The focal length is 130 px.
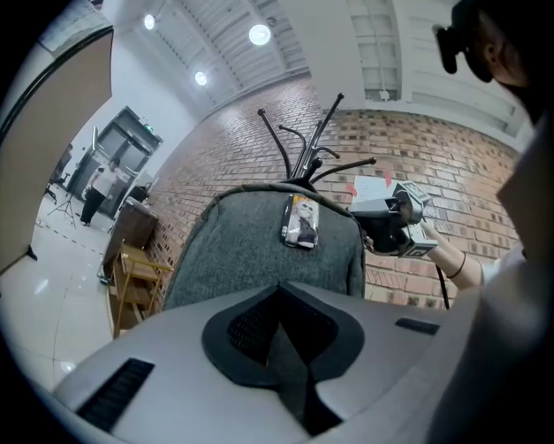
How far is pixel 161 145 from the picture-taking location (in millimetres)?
2917

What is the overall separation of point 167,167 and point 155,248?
263.9cm

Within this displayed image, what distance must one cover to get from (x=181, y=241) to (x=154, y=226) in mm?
904

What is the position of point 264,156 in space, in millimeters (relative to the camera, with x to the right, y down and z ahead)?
(-98, -526, 992)

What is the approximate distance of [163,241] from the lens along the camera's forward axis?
3.624ft

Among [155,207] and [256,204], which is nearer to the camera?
[256,204]

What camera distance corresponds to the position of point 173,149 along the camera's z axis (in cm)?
323.6

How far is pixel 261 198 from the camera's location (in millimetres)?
185

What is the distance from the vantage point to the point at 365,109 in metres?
0.794

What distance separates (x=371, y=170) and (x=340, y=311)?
2.477 ft

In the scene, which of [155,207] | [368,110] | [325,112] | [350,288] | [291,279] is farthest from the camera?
[155,207]

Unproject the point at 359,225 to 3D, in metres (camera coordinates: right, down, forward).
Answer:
(0.135, 0.006, 0.200)

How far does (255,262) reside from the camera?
133mm

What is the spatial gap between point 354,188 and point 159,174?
4.387 m

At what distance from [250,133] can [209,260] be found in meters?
1.616

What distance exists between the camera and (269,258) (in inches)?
5.38

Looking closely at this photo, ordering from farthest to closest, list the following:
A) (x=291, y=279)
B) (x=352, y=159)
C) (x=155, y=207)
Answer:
1. (x=155, y=207)
2. (x=352, y=159)
3. (x=291, y=279)

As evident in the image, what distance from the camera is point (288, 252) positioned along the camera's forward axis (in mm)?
143

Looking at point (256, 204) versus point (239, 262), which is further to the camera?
point (256, 204)

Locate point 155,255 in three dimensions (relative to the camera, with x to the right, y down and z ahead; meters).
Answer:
(-1.246, 0.350, 1.074)

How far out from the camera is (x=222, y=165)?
1.222 metres

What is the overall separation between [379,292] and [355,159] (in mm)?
658

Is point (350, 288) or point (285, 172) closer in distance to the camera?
point (350, 288)
